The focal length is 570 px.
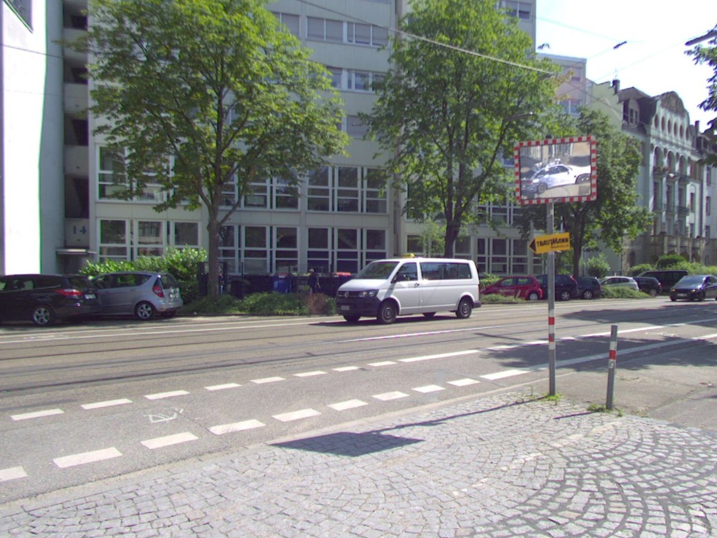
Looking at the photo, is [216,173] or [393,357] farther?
[216,173]

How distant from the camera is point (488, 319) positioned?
19.8 metres

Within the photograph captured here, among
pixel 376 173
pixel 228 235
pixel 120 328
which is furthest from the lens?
pixel 228 235

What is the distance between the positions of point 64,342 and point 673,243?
57.6m

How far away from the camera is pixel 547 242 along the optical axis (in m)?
48.0

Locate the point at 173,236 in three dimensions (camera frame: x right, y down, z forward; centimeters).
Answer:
(-987, -167, 3133)

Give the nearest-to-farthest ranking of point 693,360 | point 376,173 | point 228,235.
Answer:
point 693,360
point 376,173
point 228,235

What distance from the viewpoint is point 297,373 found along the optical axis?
8.84 metres

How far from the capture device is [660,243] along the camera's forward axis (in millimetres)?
54608

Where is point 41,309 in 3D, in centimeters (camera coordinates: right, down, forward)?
(-891, 113, 1667)

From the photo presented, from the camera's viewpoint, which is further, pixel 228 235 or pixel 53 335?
pixel 228 235

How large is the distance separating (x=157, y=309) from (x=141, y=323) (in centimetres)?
63

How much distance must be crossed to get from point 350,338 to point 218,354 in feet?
12.5

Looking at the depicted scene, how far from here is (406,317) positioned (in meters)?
16.8

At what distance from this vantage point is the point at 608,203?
11.9 metres

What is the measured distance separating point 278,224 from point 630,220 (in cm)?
2408

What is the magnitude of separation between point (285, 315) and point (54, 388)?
1283 centimetres

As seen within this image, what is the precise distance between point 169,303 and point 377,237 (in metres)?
20.4

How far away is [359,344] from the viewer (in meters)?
12.5

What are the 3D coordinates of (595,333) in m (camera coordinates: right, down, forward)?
(6.35, 1.68, 14.76)

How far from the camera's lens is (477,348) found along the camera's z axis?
38.7 feet

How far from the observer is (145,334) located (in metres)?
15.6

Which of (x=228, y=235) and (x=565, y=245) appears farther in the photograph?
(x=565, y=245)
